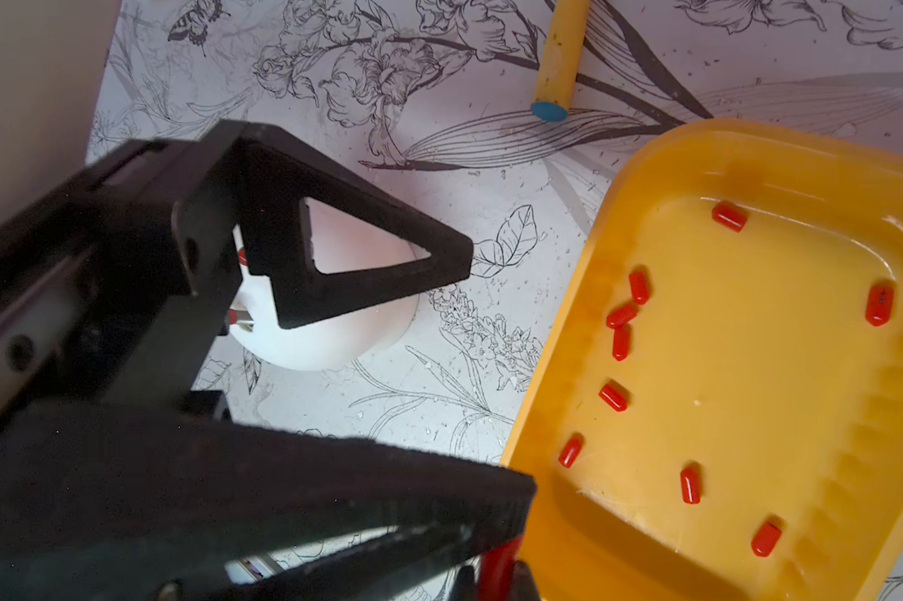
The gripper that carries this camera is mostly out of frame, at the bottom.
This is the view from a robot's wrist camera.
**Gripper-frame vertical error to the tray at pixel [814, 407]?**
Down by 52 millimeters

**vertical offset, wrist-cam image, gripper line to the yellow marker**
Up by 110 millimeters

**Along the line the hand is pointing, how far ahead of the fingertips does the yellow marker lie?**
259 millimeters

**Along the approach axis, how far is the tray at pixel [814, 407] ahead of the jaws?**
139 millimeters

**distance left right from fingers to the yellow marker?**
Right by 42 millimeters

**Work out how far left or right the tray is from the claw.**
Right by 175 millimeters

